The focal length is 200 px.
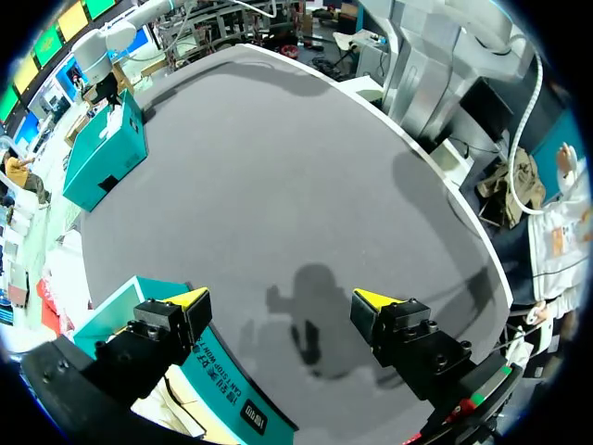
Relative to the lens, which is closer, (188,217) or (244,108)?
(188,217)

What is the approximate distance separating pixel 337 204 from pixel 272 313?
0.233 m

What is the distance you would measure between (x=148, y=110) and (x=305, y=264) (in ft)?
2.688

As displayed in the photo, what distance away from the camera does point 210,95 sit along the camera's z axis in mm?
526

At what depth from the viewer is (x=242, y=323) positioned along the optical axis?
299 millimetres

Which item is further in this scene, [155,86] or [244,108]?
[155,86]

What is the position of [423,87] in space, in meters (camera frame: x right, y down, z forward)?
(0.487, -0.480, 0.453)

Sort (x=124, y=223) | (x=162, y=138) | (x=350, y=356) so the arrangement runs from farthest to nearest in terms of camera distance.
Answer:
(x=162, y=138)
(x=124, y=223)
(x=350, y=356)

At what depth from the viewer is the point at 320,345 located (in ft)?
0.922

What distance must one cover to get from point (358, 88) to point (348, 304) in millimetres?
1068

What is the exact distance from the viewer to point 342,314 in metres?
0.298

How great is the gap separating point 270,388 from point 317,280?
0.225 m

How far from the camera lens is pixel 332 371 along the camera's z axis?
26.1cm

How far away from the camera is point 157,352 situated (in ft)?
0.146

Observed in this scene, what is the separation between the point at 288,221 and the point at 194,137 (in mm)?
355

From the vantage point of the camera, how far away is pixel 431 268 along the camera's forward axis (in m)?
0.313

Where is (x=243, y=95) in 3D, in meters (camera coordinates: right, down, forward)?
(-0.143, -0.393, 0.511)

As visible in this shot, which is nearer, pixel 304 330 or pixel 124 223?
pixel 304 330

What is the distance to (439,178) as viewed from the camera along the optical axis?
385 millimetres

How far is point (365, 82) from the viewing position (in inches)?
34.64

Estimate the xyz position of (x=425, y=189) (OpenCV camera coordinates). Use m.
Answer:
(0.321, -0.073, 0.374)

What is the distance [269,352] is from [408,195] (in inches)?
16.47

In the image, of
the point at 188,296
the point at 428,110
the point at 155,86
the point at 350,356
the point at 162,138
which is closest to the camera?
the point at 188,296
